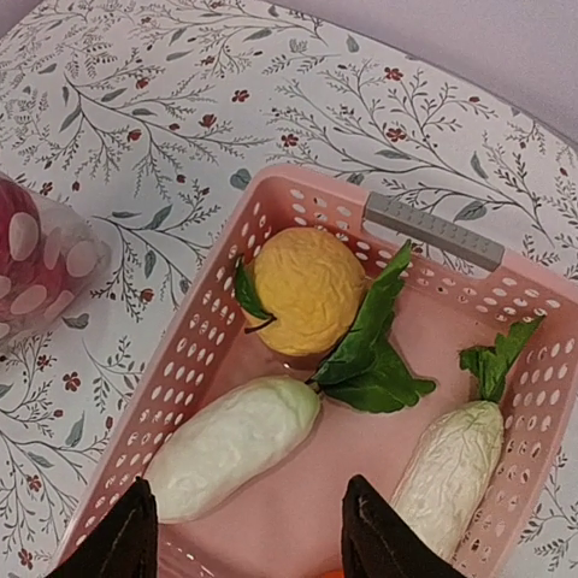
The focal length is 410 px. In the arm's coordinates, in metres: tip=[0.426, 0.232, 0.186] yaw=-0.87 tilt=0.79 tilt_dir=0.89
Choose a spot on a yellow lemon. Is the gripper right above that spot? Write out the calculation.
Yellow lemon: at (306, 273)
Spot straight below the gripper: (298, 450)
Offset right in the image ≈ 0.014 m
Offset up in the image ≈ 0.094 m
Image right, in the arm's axes = (cos(yaw), sin(yaw)) = (cos(-0.87), sin(-0.87)) = (0.645, -0.764)
Image up, in the arm's axes = (-sin(yaw), cos(yaw)) = (0.764, 0.645)
Move = offset right × image right + offset up × image up = 0.014 × (0.645, -0.764) + 0.094 × (0.764, 0.645) = (0.081, 0.050) m
Goal = tip + move = (0.426, 0.232) + (0.081, 0.050) = (0.507, 0.282) m
Distance to move = √(0.081² + 0.050²) = 0.095 m
Lined up (within 0.02 m)? 0.095 ≥ 0.02, so no
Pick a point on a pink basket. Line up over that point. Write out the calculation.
Pink basket: at (277, 529)
Spot straight below the gripper: (298, 450)
Offset right in the image ≈ -0.015 m
Offset up in the image ≈ -0.054 m
Image right, in the arm's axes = (cos(yaw), sin(yaw)) = (cos(-0.87), sin(-0.87)) = (0.645, -0.764)
Image up, in the arm's axes = (-sin(yaw), cos(yaw)) = (0.764, 0.645)
Move = offset right × image right + offset up × image up = -0.015 × (0.645, -0.764) + (-0.054) × (0.764, 0.645) = (-0.051, -0.023) m
Goal = tip + move = (0.426, 0.232) + (-0.051, -0.023) = (0.375, 0.209) m
Distance to move = √((-0.051)² + (-0.023)²) = 0.056 m
Lined up already (within 0.02 m)? 0.056 ≥ 0.02, so no
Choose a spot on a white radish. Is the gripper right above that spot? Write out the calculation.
White radish: at (249, 428)
Spot straight below the gripper: (298, 450)
Offset right in the image ≈ -0.022 m
Offset up in the image ≈ 0.016 m
Image right, in the arm's axes = (cos(yaw), sin(yaw)) = (cos(-0.87), sin(-0.87)) = (0.645, -0.764)
Image up, in the arm's axes = (-sin(yaw), cos(yaw)) = (0.764, 0.645)
Move = offset right × image right + offset up × image up = -0.022 × (0.645, -0.764) + 0.016 × (0.764, 0.645) = (-0.002, 0.027) m
Goal = tip + move = (0.426, 0.232) + (-0.002, 0.027) = (0.424, 0.259) m
Distance to move = √((-0.002)² + 0.027²) = 0.027 m
Lined up (within 0.02 m)? 0.027 ≥ 0.02, so no
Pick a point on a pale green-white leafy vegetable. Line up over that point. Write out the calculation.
Pale green-white leafy vegetable: at (440, 493)
Spot straight below the gripper: (298, 450)
Offset right in the image ≈ 0.081 m
Offset up in the image ≈ -0.028 m
Image right, in the arm's axes = (cos(yaw), sin(yaw)) = (cos(-0.87), sin(-0.87)) = (0.645, -0.764)
Image up, in the arm's axes = (-sin(yaw), cos(yaw)) = (0.764, 0.645)
Move = offset right × image right + offset up × image up = 0.081 × (0.645, -0.764) + (-0.028) × (0.764, 0.645) = (0.031, -0.080) m
Goal = tip + move = (0.426, 0.232) + (0.031, -0.080) = (0.457, 0.152) m
Distance to move = √(0.031² + (-0.080)²) = 0.086 m
Lined up already (within 0.02 m)? 0.086 ≥ 0.02, so no
